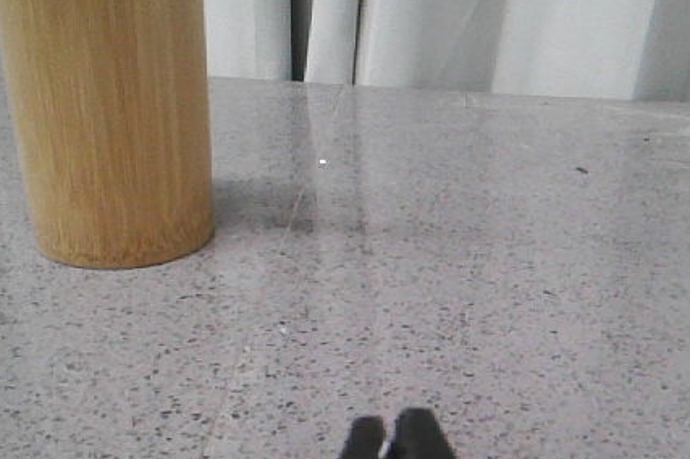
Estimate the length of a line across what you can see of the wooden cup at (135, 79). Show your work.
True span ≈ 7.8 cm
Edges: (8, 101), (206, 68)
Apparent span = sqrt((206 - 8)^2 + (101 - 68)^2) = 201 px
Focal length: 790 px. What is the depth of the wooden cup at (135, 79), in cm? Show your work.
Depth = focal length * true span / apparent span = 790 * 7.8 / 201 = 30.7 cm
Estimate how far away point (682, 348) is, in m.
0.308
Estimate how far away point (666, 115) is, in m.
0.625
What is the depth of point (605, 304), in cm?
33.7
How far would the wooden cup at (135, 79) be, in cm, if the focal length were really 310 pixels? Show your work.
Depth = focal length * true span / apparent span = 310 * 7.8 / 201 = 12.0 cm
